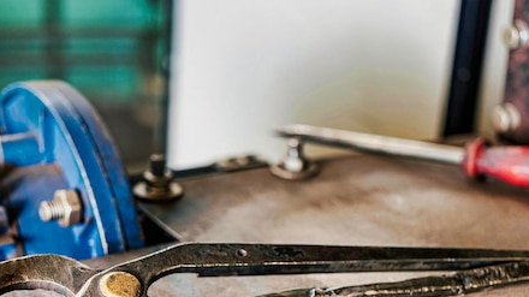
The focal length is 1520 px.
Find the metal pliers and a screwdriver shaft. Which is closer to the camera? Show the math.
Metal pliers: at (131, 286), depth ≈ 84.6 cm
Screwdriver shaft: at (375, 143), depth ≈ 116.9 cm
Depths: 84.6 < 116.9
Closer: metal pliers
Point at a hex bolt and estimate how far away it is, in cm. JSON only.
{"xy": [158, 183], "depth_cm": 108.1}
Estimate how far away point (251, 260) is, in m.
0.896
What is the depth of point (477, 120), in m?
1.513
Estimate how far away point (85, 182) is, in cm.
97.0
